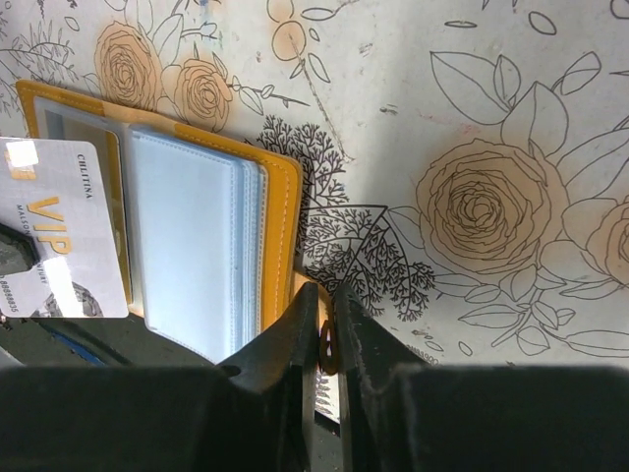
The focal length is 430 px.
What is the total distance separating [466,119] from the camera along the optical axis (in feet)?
0.368

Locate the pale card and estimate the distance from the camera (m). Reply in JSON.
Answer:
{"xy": [57, 226], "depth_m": 0.173}

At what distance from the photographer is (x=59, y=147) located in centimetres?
15.6

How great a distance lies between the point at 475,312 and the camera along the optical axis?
0.128m

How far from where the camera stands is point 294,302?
12.3 cm

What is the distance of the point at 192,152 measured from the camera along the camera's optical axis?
15.0 cm

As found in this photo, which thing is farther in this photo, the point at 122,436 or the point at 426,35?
the point at 426,35

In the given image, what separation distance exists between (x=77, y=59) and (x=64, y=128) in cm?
3.0

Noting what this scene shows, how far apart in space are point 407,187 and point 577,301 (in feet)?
0.184

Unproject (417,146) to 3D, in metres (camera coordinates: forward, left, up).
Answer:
(0.121, -0.030, 0.026)

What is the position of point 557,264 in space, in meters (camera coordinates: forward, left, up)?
(0.111, -0.066, -0.008)

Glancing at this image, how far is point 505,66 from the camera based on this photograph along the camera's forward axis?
0.339 ft

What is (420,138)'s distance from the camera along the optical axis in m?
0.120

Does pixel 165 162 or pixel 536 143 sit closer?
pixel 536 143

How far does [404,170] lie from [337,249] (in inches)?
1.47

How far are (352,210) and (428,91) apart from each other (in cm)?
4.4

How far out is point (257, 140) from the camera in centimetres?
15.0
